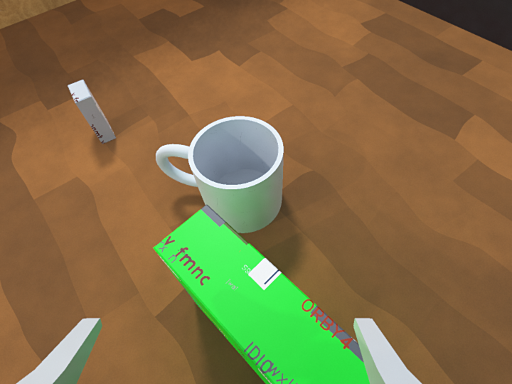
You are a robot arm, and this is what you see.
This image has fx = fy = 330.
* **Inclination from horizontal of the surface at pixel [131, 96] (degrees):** 0
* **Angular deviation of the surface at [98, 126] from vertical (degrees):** 0
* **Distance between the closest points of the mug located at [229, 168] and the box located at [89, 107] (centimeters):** 9.5
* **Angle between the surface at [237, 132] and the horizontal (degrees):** 90
